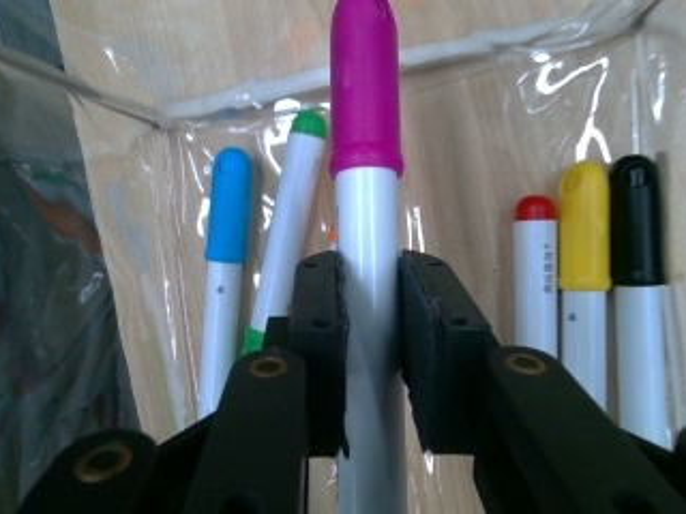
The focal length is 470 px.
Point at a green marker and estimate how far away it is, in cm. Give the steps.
Pixel: (290, 225)
Edges: (272, 219), (308, 227)
Size in the image = √((308 - 272)² + (227 - 219)²) = 37 px
Physical size ≈ 1.5 cm
Depth = focal length · physical size / size in the image = 470 · 1.5 / 37 = 19.1 cm
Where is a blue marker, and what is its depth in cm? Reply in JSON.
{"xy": [224, 266], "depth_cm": 19.0}
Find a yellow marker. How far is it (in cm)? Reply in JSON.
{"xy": [584, 279], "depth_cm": 16.6}
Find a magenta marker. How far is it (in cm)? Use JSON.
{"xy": [365, 215], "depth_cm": 12.1}
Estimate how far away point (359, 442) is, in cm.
9.8
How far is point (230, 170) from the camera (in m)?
0.189
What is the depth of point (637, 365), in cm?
16.4
